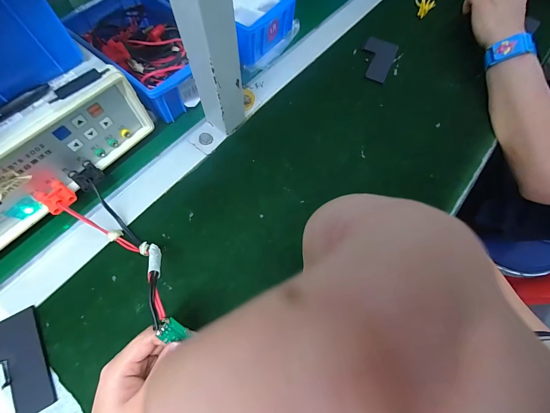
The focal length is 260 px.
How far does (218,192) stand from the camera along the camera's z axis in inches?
13.25

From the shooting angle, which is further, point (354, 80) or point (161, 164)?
point (354, 80)

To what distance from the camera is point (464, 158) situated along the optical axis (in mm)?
359

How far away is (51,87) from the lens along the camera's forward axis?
10.11 inches

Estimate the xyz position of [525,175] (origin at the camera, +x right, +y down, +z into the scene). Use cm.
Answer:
(34.5, -4.3, 35.6)

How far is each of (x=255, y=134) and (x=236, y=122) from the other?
0.031 metres

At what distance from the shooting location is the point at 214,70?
0.269 meters

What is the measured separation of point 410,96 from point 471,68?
116mm

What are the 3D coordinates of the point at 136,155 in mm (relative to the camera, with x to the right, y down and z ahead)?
(-188, -69, 352)

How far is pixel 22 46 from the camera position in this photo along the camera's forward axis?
0.230 metres

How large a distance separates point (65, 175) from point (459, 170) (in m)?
0.496

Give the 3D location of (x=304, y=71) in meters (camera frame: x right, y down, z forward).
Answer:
(0.048, -0.220, 0.424)

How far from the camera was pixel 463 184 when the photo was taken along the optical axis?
34.5cm

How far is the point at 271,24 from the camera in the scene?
396mm

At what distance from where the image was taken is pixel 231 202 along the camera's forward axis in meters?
0.330

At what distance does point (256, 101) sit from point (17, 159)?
28.6 cm

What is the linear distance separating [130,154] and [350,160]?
301 mm

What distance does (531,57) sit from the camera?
0.357 meters

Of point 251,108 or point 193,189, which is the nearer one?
point 193,189

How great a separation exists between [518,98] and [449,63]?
125mm

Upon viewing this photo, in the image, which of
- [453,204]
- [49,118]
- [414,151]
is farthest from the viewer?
[414,151]

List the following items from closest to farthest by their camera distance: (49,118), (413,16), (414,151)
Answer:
(49,118)
(414,151)
(413,16)
